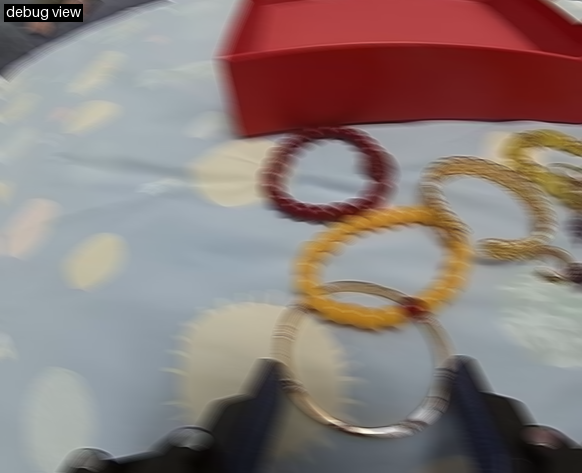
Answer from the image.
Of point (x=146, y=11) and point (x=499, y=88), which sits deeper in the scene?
point (x=146, y=11)

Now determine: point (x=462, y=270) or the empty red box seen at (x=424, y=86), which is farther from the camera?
empty red box seen at (x=424, y=86)

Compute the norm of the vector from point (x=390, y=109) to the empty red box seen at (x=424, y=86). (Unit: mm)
22

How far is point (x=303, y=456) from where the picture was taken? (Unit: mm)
105

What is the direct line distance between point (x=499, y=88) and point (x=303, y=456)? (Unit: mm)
197

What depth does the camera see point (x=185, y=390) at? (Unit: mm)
125

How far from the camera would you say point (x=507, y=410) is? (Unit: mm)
74

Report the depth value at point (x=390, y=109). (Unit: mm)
187

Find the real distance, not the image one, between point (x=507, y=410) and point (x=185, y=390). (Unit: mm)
107

